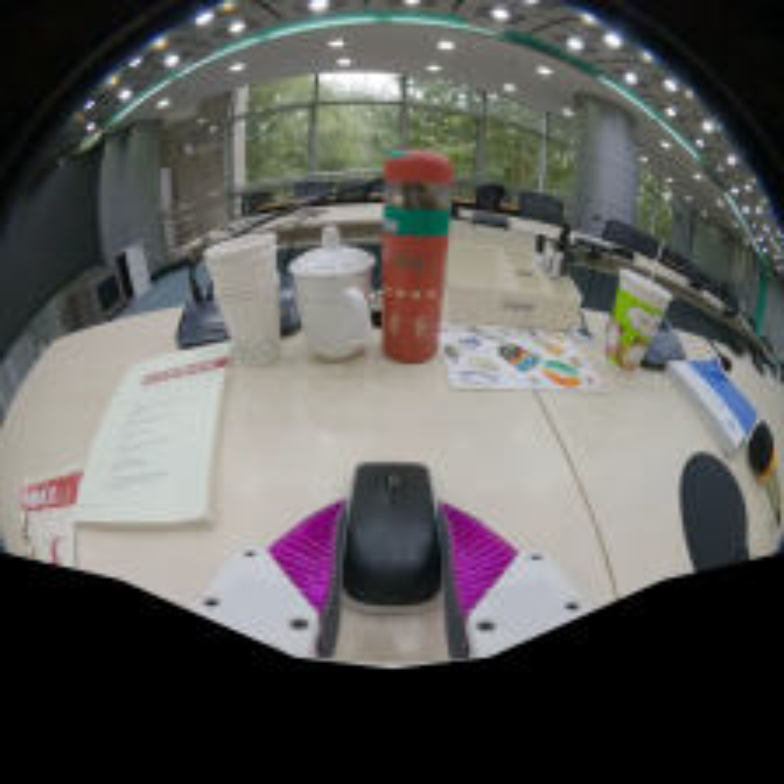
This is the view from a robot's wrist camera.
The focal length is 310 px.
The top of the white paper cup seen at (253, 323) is 8.1 centimetres above the tabletop.
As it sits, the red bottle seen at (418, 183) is 21.5 centimetres tall.
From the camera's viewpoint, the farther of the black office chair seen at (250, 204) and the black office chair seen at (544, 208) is the black office chair seen at (250, 204).
